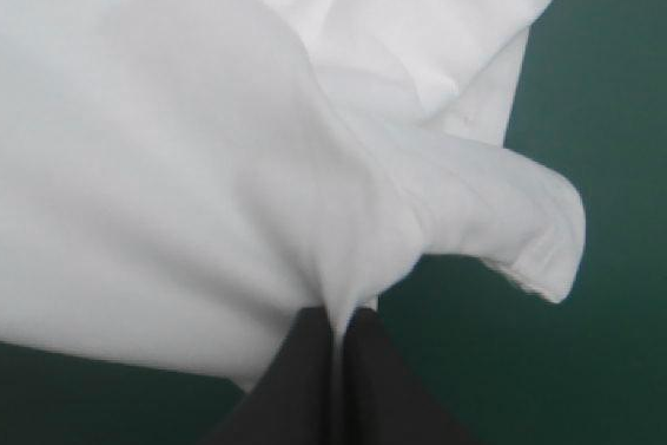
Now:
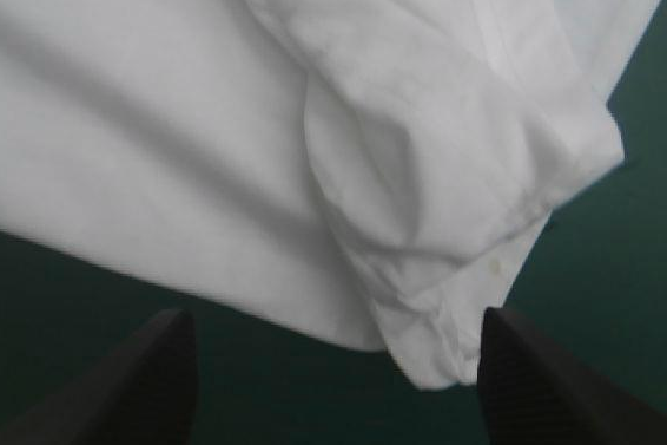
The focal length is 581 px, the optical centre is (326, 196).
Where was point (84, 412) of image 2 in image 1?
on the gripper
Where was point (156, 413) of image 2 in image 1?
on the gripper
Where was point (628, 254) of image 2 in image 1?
[425, 354]
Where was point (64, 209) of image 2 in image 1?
out of view
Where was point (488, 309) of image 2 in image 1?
on the gripper
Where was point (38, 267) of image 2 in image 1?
out of view
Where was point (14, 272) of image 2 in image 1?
out of view
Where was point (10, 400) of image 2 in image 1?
out of view
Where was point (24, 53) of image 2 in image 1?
out of view
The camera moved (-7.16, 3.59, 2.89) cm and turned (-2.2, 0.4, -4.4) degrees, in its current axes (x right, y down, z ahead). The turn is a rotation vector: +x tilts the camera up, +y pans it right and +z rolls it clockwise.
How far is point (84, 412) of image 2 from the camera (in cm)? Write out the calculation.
Same point in image 1: it moves with the camera, so can't triangulate
Depth by eye ≈ 8.1 cm
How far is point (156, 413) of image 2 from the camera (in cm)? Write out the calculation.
Same point in image 1: it moves with the camera, so can't triangulate
Depth by eye ≈ 9.9 cm
